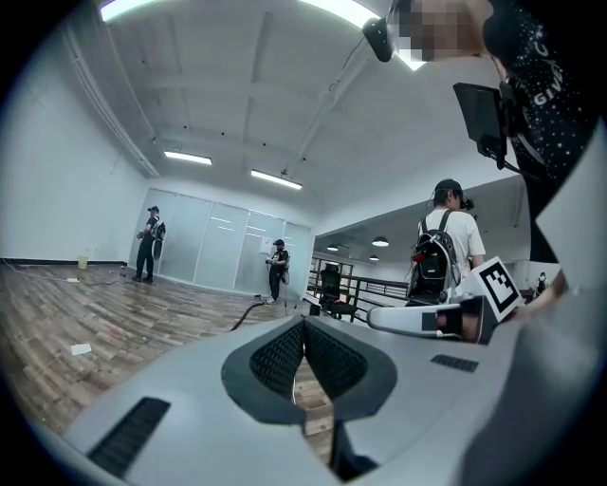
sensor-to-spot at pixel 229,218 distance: 3.85 m
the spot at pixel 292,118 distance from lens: 2.36 m
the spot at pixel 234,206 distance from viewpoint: 3.91 m
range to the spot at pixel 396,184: 2.19 m
